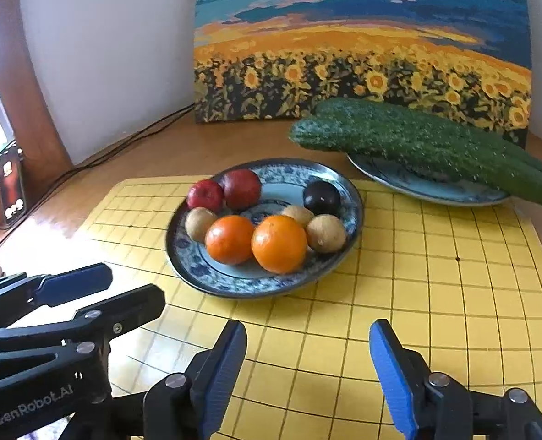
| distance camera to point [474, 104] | 0.268 metres. |
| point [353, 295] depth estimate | 0.158 metres. |
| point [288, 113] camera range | 0.372 metres. |
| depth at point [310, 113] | 0.360 metres. |
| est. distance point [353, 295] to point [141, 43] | 0.535 metres. |
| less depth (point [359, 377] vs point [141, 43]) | Point [359, 377]. |
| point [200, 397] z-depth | 0.065 metres. |
